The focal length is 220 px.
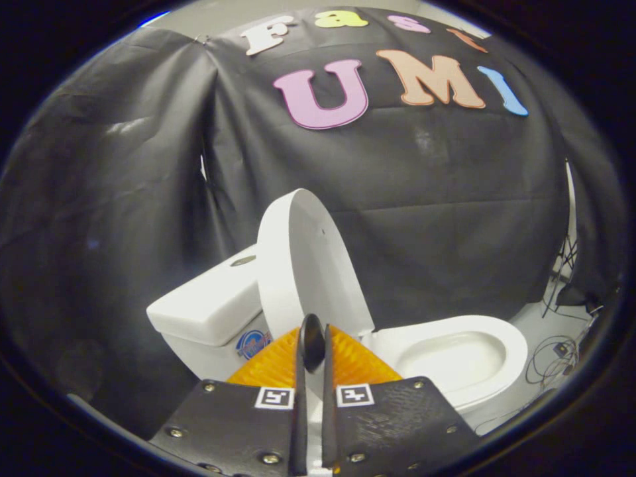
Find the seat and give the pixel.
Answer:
(508, 345)

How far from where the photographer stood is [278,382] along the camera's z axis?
2.93 inches

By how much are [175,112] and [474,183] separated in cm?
101.2

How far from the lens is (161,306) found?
0.184 metres

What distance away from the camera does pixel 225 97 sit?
0.602m

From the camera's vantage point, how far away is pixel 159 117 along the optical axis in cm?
42.1

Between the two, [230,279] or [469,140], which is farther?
[469,140]

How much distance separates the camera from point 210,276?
27.3 centimetres

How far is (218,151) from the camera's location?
0.617 meters

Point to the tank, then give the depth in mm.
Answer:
[211, 305], 173 mm

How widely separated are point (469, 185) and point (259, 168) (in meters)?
0.731

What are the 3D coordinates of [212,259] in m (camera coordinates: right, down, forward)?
(-0.317, 0.069, 0.595)

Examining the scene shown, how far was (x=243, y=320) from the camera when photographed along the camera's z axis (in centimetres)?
19.3

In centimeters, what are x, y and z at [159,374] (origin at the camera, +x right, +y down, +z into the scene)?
(-49.9, 48.5, 40.4)

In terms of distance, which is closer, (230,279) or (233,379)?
(233,379)

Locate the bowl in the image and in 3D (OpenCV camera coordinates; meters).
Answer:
[448, 358], at (0.314, 0.322, 0.372)

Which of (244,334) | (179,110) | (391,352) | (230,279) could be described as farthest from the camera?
(179,110)

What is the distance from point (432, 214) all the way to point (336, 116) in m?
0.496

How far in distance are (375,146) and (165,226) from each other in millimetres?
680

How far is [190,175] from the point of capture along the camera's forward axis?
1.741 ft
